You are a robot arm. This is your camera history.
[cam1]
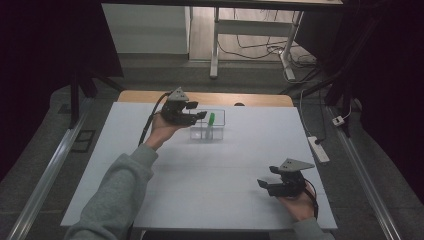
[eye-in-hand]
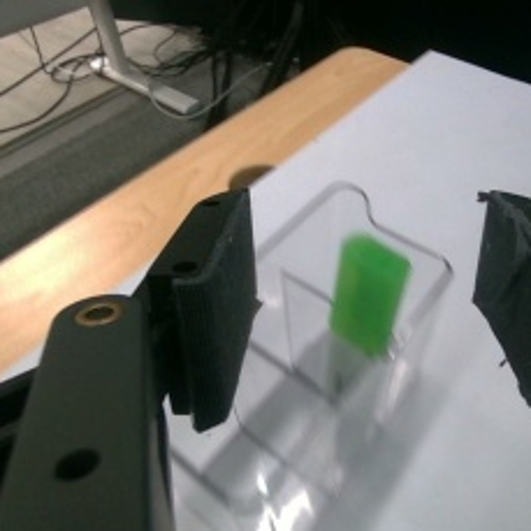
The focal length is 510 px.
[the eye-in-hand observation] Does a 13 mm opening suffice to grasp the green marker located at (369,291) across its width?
No.
